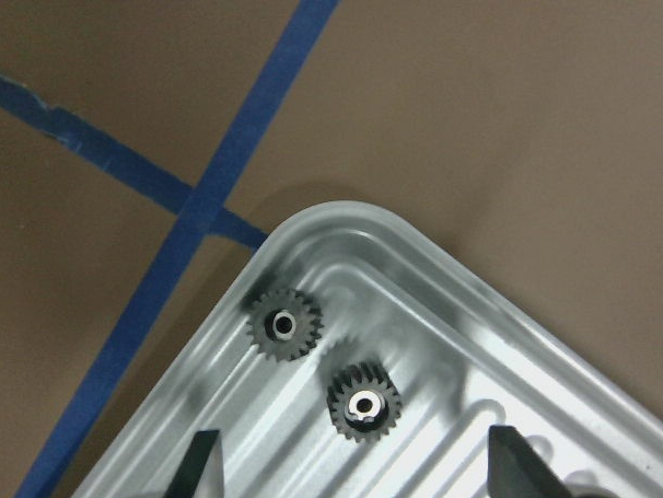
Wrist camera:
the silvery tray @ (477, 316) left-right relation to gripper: right
